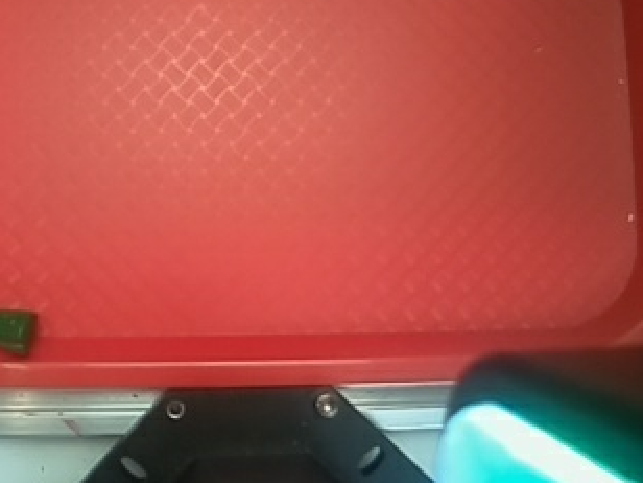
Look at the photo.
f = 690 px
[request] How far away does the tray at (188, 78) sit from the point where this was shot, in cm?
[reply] It's about 29.0 centimeters away.
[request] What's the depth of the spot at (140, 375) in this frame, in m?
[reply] Depth: 0.272 meters.
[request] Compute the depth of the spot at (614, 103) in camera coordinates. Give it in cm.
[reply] Approximately 32.6 centimeters.
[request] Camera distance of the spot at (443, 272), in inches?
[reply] Maybe 12.2 inches.
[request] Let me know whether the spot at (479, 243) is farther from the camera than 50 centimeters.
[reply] Nope.
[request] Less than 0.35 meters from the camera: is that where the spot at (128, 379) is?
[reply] Yep.
